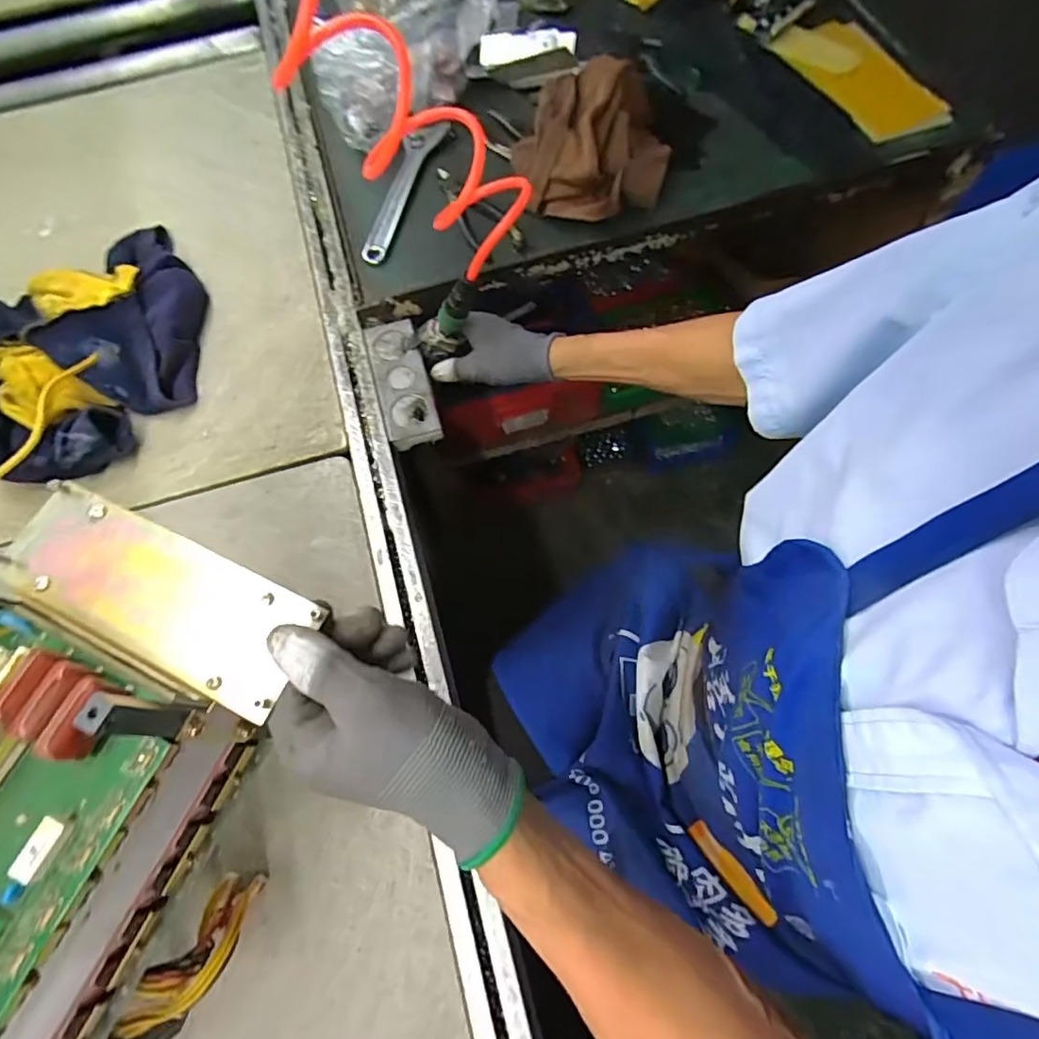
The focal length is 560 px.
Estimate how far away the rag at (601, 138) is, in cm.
66.8
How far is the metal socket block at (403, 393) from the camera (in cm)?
61.8
